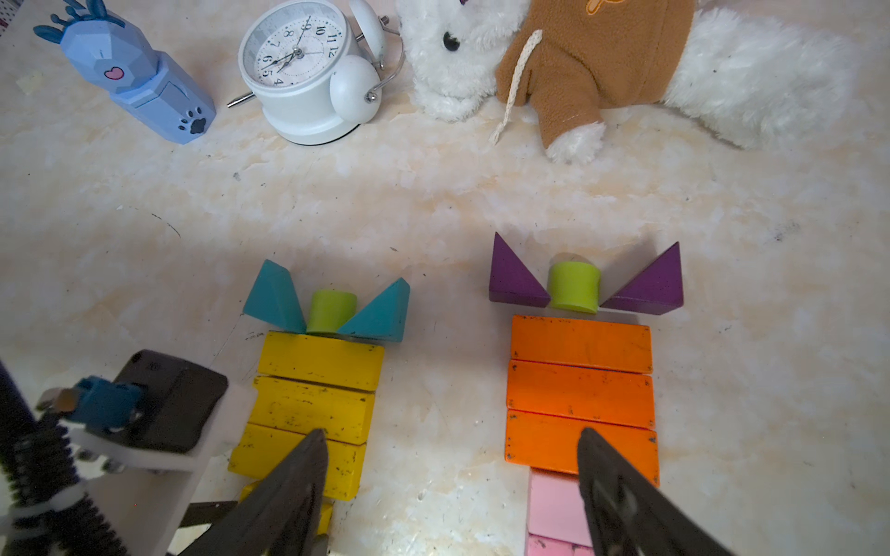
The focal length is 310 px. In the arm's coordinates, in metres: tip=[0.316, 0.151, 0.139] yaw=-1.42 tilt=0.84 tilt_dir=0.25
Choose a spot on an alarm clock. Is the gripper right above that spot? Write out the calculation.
Alarm clock: pixel (307, 68)
Spot straight below the gripper: (469, 424)
Gap right in the image: about -0.133 m
Gap up in the image: about 0.265 m
Image right, in the arm's axes = (cos(yaw), sin(yaw)) = (cos(-1.42), sin(-1.42)) = (0.150, -0.989)
Image up, in the arm's axes = (-sin(yaw), cos(yaw)) = (0.989, 0.150)
Move = gap right * image right + gap up * image up = -0.133 * (0.150, -0.989) + 0.265 * (0.989, 0.150) = (0.242, 0.171) m
New position = tip + move = (0.316, 0.151) + (0.242, 0.171) = (0.558, 0.322) m
Length of the move = sqrt(0.242^2 + 0.171^2) = 0.296 m
Lined up (within 0.02 m)? 0.296 >= 0.02, so no
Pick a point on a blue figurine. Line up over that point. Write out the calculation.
Blue figurine: pixel (109, 53)
Spot straight below the gripper: (469, 424)
Gap right in the image: about -0.278 m
Gap up in the image: about 0.255 m
Image right, in the arm's axes = (cos(yaw), sin(yaw)) = (cos(-1.42), sin(-1.42)) = (0.150, -0.989)
Image up, in the arm's axes = (-sin(yaw), cos(yaw)) = (0.989, 0.150)
Move = gap right * image right + gap up * image up = -0.278 * (0.150, -0.989) + 0.255 * (0.989, 0.150) = (0.210, 0.313) m
New position = tip + move = (0.316, 0.151) + (0.210, 0.313) = (0.526, 0.464) m
Length of the move = sqrt(0.210^2 + 0.313^2) = 0.377 m
Already lined up (within 0.02 m)? 0.377 >= 0.02, so no
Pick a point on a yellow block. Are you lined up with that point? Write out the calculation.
Yellow block: pixel (332, 362)
Spot straight below the gripper: (469, 424)
Gap right in the image: about -0.098 m
Gap up in the image: about 0.038 m
Image right, in the arm's axes = (cos(yaw), sin(yaw)) = (cos(-1.42), sin(-1.42)) = (0.150, -0.989)
Image up, in the arm's axes = (-sin(yaw), cos(yaw)) = (0.989, 0.150)
Move = gap right * image right + gap up * image up = -0.098 * (0.150, -0.989) + 0.038 * (0.989, 0.150) = (0.023, 0.103) m
New position = tip + move = (0.316, 0.151) + (0.023, 0.103) = (0.339, 0.254) m
Length of the move = sqrt(0.023^2 + 0.103^2) = 0.106 m
Lined up (within 0.02 m)? 0.106 >= 0.02, so no
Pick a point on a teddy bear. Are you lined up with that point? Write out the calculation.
Teddy bear: pixel (758, 76)
Spot straight below the gripper: (469, 424)
Gap right in the image: about 0.195 m
Gap up in the image: about 0.200 m
Image right, in the arm's axes = (cos(yaw), sin(yaw)) = (cos(-1.42), sin(-1.42)) = (0.150, -0.989)
Image up, in the arm's axes = (-sin(yaw), cos(yaw)) = (0.989, 0.150)
Move = gap right * image right + gap up * image up = 0.195 * (0.150, -0.989) + 0.200 * (0.989, 0.150) = (0.227, -0.163) m
New position = tip + move = (0.316, 0.151) + (0.227, -0.163) = (0.543, -0.012) m
Length of the move = sqrt(0.227^2 + (-0.163)^2) = 0.279 m
Lined up (within 0.02 m)? 0.279 >= 0.02, so no
